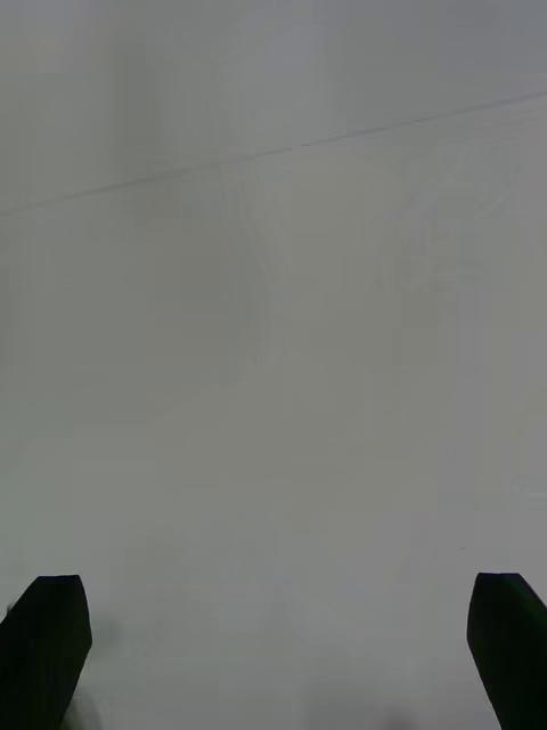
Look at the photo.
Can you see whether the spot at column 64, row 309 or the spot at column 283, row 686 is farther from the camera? the spot at column 64, row 309
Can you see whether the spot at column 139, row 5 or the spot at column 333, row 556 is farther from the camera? the spot at column 139, row 5
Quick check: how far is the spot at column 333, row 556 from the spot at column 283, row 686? approx. 9.0 centimetres
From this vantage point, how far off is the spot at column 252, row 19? approx. 32.3 centimetres
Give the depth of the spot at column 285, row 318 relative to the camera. approx. 30.1 centimetres
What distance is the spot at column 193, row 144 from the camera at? approx. 32.6 centimetres
